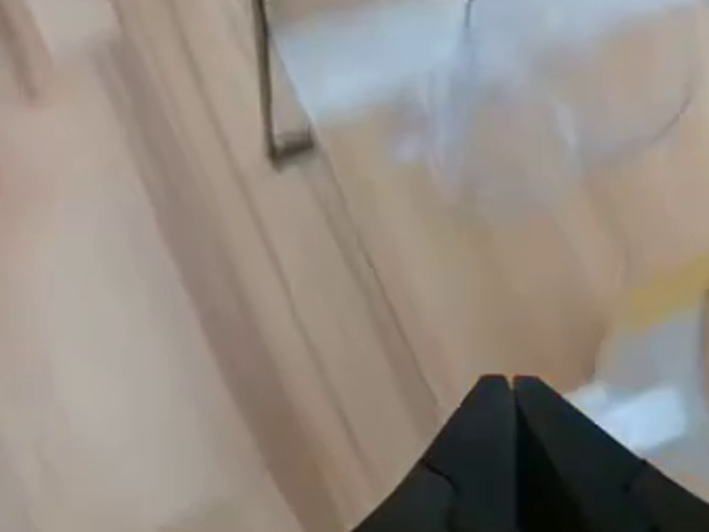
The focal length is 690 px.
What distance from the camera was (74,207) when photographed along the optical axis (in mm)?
408

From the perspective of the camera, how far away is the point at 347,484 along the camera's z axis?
1.272 feet

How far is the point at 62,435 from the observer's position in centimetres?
38.0

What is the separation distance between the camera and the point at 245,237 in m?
0.41

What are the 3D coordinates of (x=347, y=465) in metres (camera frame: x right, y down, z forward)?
(-0.003, 0.113, 0.390)

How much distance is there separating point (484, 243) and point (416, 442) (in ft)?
0.55

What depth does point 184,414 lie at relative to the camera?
388 millimetres

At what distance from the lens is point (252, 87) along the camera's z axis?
1.423 feet

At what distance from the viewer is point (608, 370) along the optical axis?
247 mm

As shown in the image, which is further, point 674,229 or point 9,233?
point 9,233

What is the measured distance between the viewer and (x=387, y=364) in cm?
40.4

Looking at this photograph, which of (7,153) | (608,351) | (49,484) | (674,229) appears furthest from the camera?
(7,153)

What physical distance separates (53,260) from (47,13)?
0.488 feet

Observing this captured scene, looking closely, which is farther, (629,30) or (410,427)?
(410,427)

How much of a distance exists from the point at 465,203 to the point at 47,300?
0.24 m

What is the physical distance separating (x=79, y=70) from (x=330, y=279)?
0.19 metres

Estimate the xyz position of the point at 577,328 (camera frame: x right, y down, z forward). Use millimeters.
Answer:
(90, 25, 267)

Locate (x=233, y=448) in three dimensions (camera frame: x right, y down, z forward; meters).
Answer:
(-0.065, 0.100, 0.386)

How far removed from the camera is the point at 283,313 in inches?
15.96

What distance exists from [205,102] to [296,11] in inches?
6.26

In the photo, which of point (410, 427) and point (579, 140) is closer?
point (579, 140)

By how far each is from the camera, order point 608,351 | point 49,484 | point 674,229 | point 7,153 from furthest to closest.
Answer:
point 7,153 → point 49,484 → point 674,229 → point 608,351

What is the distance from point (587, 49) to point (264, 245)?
0.692 ft
